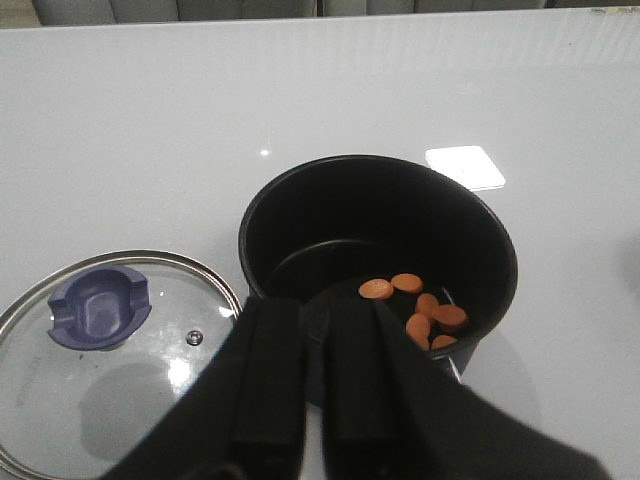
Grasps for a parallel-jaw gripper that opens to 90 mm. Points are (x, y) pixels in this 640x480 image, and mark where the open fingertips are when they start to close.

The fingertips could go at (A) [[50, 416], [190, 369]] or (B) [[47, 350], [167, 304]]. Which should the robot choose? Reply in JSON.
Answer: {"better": "B", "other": "slips"}

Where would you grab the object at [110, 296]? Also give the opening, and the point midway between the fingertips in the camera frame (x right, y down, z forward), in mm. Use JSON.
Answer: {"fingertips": [[41, 361], [173, 303]], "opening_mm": 82, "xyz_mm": [-134, 71, 319]}

